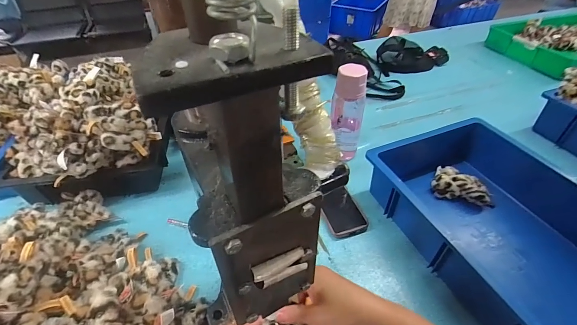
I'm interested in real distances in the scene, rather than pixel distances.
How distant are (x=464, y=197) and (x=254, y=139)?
2.058ft

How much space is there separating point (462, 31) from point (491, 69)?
0.475 metres

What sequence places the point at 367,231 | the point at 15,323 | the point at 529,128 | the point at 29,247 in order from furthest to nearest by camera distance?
the point at 529,128 > the point at 367,231 > the point at 29,247 > the point at 15,323

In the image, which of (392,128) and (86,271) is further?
(392,128)

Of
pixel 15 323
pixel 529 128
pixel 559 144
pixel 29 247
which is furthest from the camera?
pixel 529 128

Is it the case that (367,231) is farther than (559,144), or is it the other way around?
(559,144)

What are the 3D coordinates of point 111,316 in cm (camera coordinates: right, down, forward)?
(-22.9, 19.9, 37.5)

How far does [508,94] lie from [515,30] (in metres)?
0.644

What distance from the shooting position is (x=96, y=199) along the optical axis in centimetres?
63.2

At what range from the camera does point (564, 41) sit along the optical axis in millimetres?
1478

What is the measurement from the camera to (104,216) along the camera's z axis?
61.0 cm

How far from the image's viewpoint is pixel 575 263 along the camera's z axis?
0.740 m

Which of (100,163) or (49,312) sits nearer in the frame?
(49,312)

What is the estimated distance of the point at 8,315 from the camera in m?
0.345

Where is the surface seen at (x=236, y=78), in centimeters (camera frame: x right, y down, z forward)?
(-2.1, -3.4, 11.8)

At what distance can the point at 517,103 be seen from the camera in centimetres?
96.8

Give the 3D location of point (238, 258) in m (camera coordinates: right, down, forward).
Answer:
(-0.033, 0.064, 0.193)

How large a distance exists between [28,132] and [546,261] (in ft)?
4.313

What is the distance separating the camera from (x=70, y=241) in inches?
19.97

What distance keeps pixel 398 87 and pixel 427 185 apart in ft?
1.557

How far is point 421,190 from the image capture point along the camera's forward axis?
65.9 cm

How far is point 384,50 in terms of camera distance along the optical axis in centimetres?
120.8

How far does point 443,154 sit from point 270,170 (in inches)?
25.73
